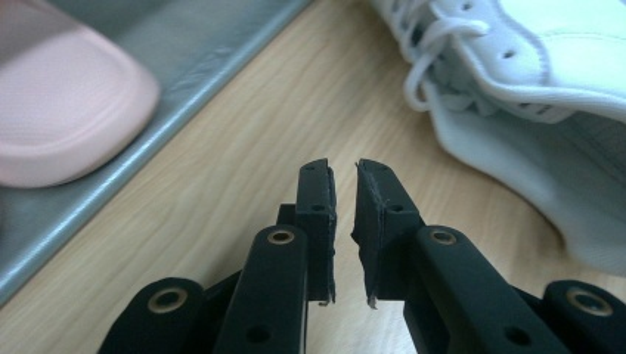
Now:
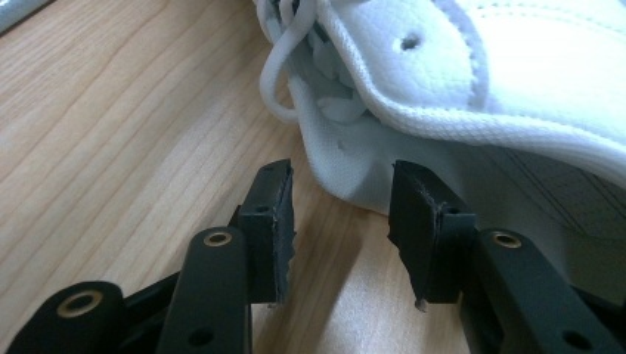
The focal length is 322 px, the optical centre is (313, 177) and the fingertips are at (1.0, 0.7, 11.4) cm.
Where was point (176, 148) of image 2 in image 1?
[343, 128]
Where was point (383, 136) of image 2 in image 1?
[480, 122]
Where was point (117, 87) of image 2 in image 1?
[306, 94]
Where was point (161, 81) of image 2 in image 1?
[330, 90]
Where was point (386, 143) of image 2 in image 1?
[482, 127]
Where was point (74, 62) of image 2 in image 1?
[282, 78]
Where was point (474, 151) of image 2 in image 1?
[552, 131]
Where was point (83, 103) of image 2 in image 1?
[290, 103]
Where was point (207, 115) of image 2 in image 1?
[360, 109]
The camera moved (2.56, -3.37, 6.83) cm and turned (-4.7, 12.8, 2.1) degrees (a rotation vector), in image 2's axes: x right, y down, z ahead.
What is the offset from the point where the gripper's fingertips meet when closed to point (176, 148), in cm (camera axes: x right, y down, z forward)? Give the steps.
In image 1: (343, 128)
Lens distortion: small
Without the rotation = (343, 128) rotated by (4.7, -12.8, -2.1) degrees = (268, 100)
Parallax in x = 268 - 176 = 92 px
Pixels from centre = 268 - 313 = -45 px
Depth = (focal length × move right - pixels from centre × move ahead) / parallax = (322 × 2.56 - (-45) × 6.83) / 92 = (824.32 - (-307.35)) / 92 = 1131.67 / 92 = 12.3 cm
Right of the camera = (x - centre x) × depth / focal length = (176 - 313) × 12.3 / 322 = -5.2 cm
Down from the camera = (y - centre y) × depth / focal length = (148 - 177) × 12.3 / 322 = -1.1 cm
Offset = (right, down, depth) - fingertips = (-5.2, -1.1, 12.3) - (1.0, 0.7, 11.4) = (-6.2, -1.8, 0.9) cm
Between the fingers? no
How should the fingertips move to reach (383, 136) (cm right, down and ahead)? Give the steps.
In image 1: (480, 122)
Lens distortion: small
Without the rotation = (480, 122) rotated by (4.7, -12.8, -2.1) degrees = (397, 96)
Parallax in y = 96 - 136 = -40 px
Pixels from centre = 96 - 177 = -81 px
Depth = (focal length × move down - pixels from centre × move ahead) / parallax = (322 × (-3.37) - (-81) × 6.83) / (-40) = (-1085.14 - (-553.23)) / (-40) = -531.91 / (-40) = 13.3 cm
Right of the camera = (x - centre x) × depth / focal length = (383 - 313) × 13.3 / 322 = 2.9 cm
Down from the camera = (y - centre y) × depth / focal length = (136 - 177) × 13.3 / 322 = -1.7 cm
Offset = (right, down, depth) - fingertips = (2.9, -1.7, 13.3) - (1.0, 0.7, 11.4) = (1.9, -2.4, 1.9) cm
Between the fingers? no
